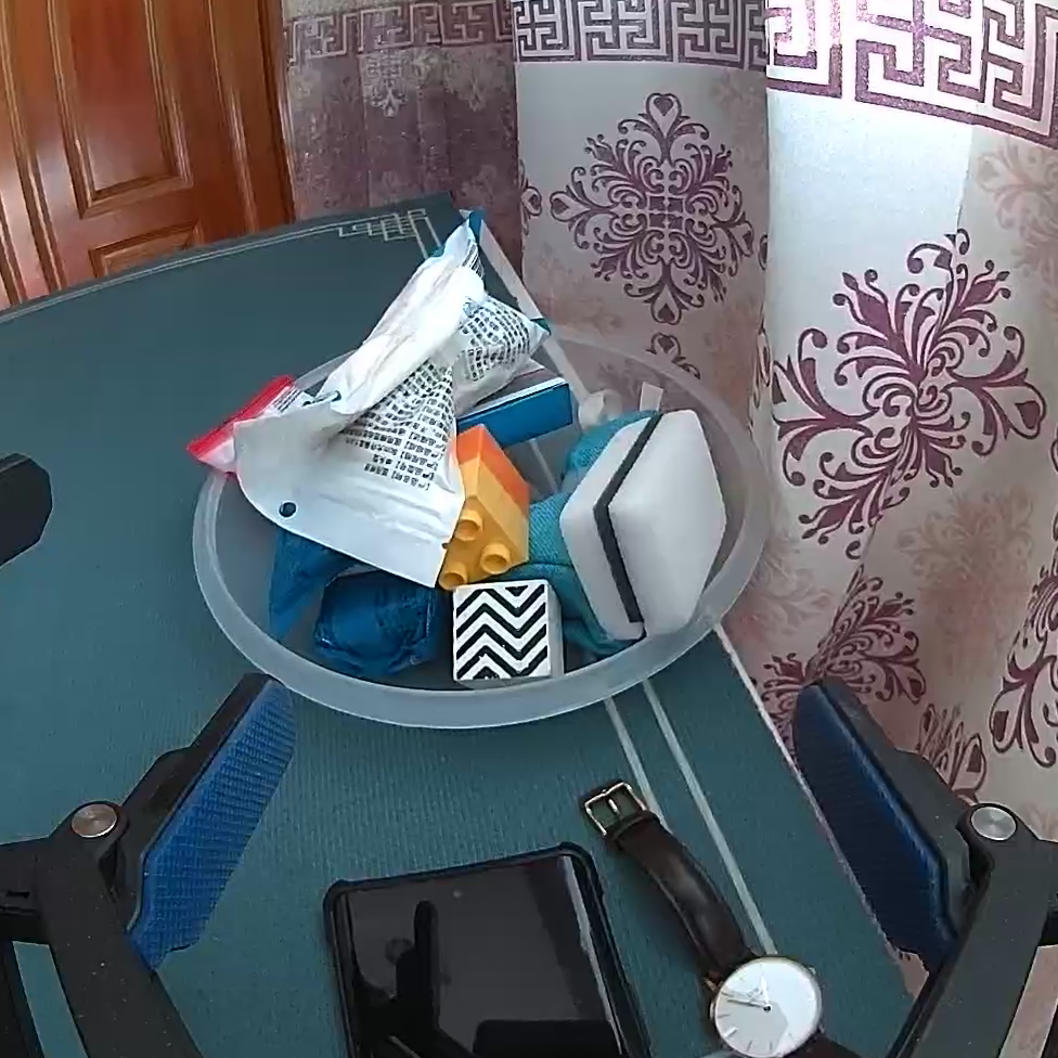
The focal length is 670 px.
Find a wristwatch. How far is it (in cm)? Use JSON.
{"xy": [764, 1003], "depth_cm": 13.2}
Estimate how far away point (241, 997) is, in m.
0.14
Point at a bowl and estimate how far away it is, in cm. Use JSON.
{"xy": [234, 538], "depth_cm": 24.0}
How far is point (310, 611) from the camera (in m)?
0.24
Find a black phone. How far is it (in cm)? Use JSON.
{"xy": [493, 1022], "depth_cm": 13.0}
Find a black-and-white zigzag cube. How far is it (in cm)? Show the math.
Position in the image: (505, 621)
Edge pixels: (454, 636), (561, 627)
Size in pixels = sqrt((561 - 454)^2 + (636 - 627)^2) = 107 px
Real size: about 3.2 cm
Depth = focal length * real size / size in pixels = 670 * 3.2 / 107 = 20.0 cm
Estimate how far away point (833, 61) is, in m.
0.13
